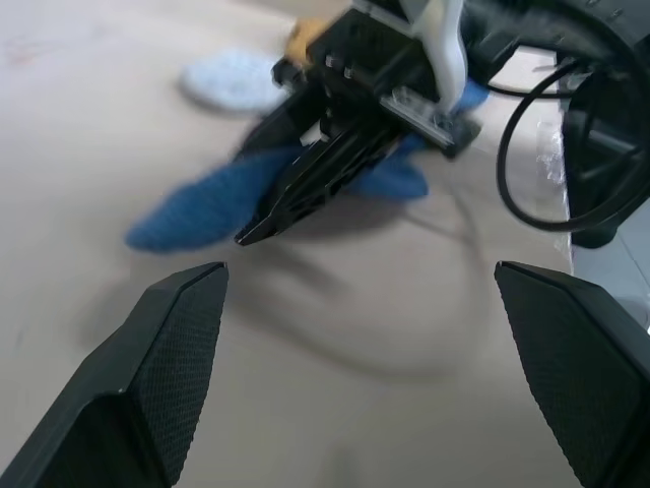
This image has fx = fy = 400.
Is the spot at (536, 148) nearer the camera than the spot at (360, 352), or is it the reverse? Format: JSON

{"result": "spot at (360, 352)"}

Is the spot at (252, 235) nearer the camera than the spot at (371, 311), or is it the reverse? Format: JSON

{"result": "spot at (252, 235)"}

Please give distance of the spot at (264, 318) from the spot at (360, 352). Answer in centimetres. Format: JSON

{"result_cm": 4.1}

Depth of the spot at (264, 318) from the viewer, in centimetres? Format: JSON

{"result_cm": 16.4}

